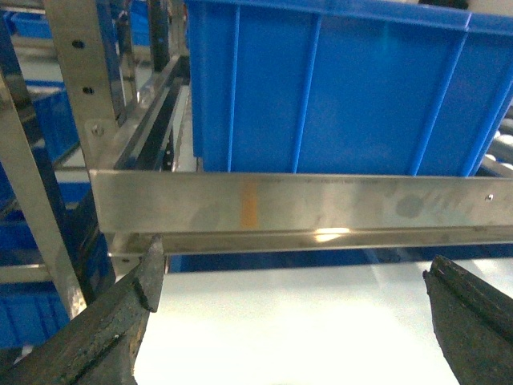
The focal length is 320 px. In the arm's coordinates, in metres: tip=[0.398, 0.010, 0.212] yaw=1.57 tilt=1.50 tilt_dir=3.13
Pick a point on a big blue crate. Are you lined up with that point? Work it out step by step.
Big blue crate: at (337, 89)
Going straight down, the gripper lands: below the image
Gap right in the image ≈ 0.060 m
Gap up in the image ≈ 0.225 m
Image right, in the arm's axes = (cos(yaw), sin(yaw)) = (cos(1.57), sin(1.57)) = (0.001, 1.000)
Image up, in the arm's axes = (-sin(yaw), cos(yaw)) = (-1.000, 0.001)
Move = gap right × image right + gap up × image up = 0.060 × (0.001, 1.000) + 0.225 × (-1.000, 0.001) = (-0.225, 0.060) m
New position = tip + move = (0.398, 0.010) + (-0.225, 0.060) = (0.173, 0.070) m
Length of the move = √((-0.225)² + 0.060²) = 0.233 m
Lined up (within 0.02 m)? 0.233 ≥ 0.02, so no
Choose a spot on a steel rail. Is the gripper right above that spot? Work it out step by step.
Steel rail: at (321, 208)
Going straight down, the gripper lands: below the image
Gap right in the image ≈ 0.065 m
Gap up in the image ≈ 0.207 m
Image right, in the arm's axes = (cos(yaw), sin(yaw)) = (cos(1.57), sin(1.57)) = (0.001, 1.000)
Image up, in the arm's axes = (-sin(yaw), cos(yaw)) = (-1.000, 0.001)
Move = gap right × image right + gap up × image up = 0.065 × (0.001, 1.000) + 0.207 × (-1.000, 0.001) = (-0.207, 0.065) m
New position = tip + move = (0.398, 0.010) + (-0.207, 0.065) = (0.191, 0.075) m
Length of the move = √((-0.207)² + 0.065²) = 0.217 m
Lined up (within 0.02 m)? 0.217 ≥ 0.02, so no
